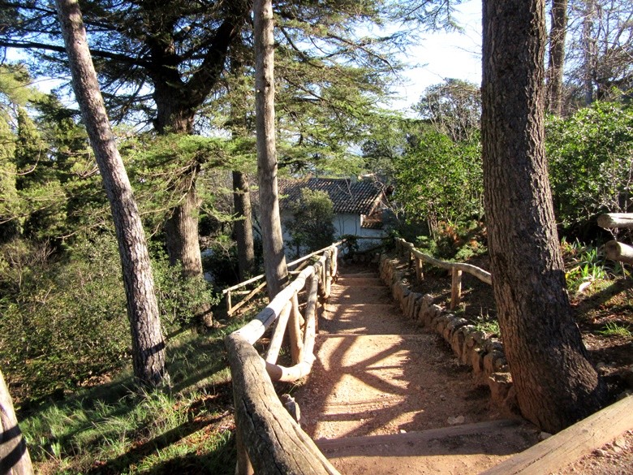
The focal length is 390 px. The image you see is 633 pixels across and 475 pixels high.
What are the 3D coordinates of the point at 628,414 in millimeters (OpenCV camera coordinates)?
(1888, 1070, 2350)

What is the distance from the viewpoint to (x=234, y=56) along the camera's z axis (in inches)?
352

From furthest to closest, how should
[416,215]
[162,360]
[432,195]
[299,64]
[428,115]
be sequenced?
1. [428,115]
2. [416,215]
3. [432,195]
4. [299,64]
5. [162,360]

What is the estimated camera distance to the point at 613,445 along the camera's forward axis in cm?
223

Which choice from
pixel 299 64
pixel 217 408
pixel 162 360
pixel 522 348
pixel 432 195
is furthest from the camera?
pixel 432 195

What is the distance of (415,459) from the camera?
2.48 meters

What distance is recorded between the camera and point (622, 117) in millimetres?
5555

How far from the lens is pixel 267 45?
561 cm

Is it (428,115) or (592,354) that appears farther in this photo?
(428,115)

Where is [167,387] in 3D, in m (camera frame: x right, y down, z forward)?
(-2.00, 2.02, 5.22)

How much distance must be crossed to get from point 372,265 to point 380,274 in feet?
9.96

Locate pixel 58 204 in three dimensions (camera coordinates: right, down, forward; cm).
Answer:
(-520, -67, 784)

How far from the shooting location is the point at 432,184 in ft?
28.6

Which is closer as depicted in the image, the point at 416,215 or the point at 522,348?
the point at 522,348

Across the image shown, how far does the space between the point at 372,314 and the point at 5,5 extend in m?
8.69

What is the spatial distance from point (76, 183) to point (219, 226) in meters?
13.6

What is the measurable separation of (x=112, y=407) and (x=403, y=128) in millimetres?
7887

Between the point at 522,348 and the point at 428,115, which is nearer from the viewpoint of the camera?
the point at 522,348

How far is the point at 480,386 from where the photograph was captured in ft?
12.4

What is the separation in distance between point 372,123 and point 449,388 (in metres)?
5.97

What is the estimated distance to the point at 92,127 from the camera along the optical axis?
5.34m

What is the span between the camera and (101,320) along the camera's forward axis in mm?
7809

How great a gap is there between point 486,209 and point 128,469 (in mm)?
3579
